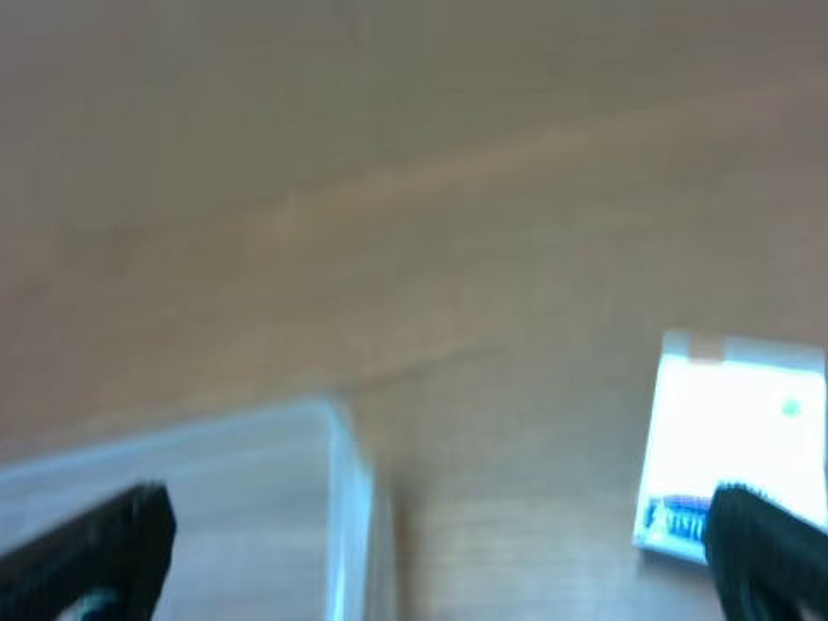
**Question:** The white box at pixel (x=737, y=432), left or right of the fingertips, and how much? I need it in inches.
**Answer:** Estimate: 6.1 in to the right.

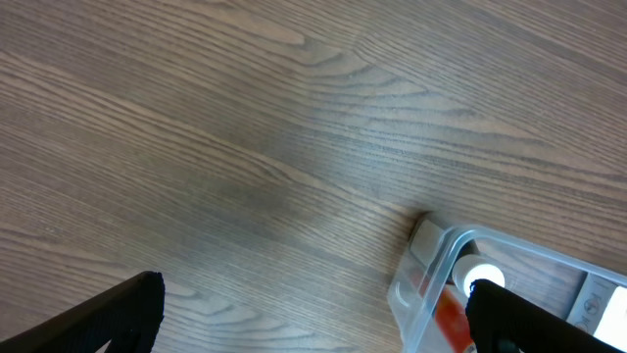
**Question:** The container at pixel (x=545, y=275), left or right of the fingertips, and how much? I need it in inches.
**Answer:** Estimate: 10.0 in to the right.

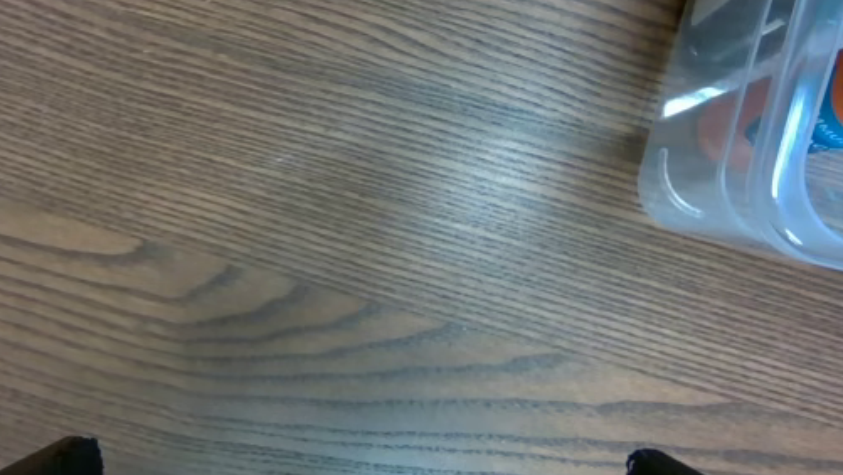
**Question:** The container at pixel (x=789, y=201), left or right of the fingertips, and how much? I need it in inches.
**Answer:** Estimate: 3.8 in to the right.

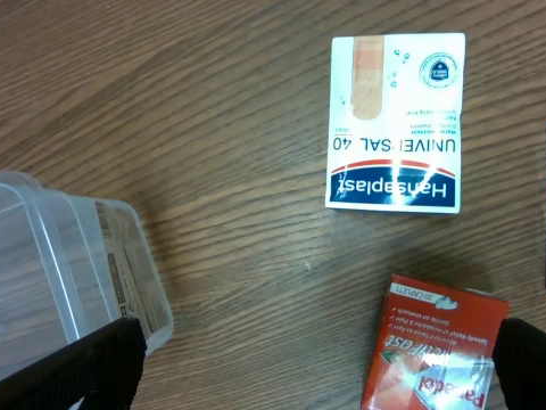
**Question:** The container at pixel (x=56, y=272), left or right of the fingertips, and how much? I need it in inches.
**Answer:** Estimate: 5.0 in to the left.

